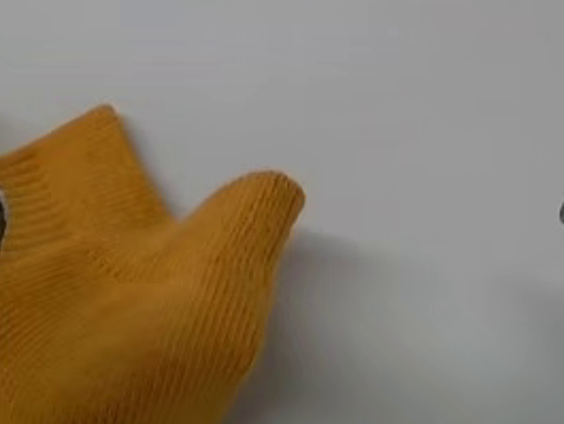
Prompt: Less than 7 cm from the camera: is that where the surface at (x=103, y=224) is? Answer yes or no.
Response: no

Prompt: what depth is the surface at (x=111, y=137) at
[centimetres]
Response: 17 cm

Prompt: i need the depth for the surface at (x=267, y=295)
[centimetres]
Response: 13 cm

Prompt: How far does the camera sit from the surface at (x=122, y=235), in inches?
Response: 6 in

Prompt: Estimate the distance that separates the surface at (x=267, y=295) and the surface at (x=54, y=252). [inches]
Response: 2 in

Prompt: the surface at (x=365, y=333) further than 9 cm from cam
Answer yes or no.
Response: yes

